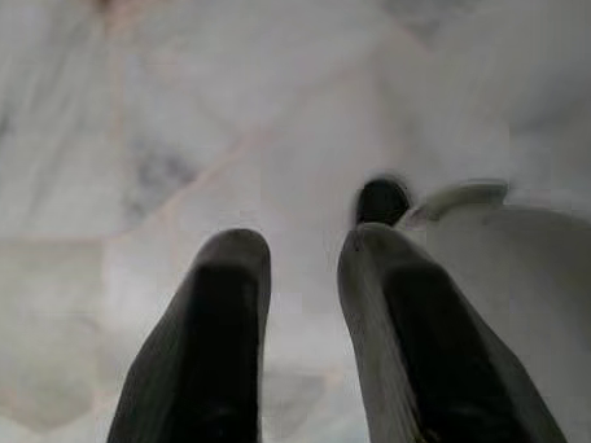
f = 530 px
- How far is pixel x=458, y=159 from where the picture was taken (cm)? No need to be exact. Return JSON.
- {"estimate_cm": 64}
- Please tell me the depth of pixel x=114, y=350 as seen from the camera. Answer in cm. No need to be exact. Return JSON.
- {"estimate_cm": 69}
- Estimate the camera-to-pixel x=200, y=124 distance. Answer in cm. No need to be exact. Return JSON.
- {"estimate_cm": 66}
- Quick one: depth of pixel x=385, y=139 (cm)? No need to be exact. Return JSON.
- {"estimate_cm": 64}
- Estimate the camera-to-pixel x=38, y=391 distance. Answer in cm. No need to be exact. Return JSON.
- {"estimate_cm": 72}
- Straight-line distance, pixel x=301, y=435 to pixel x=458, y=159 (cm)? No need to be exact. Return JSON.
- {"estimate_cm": 39}
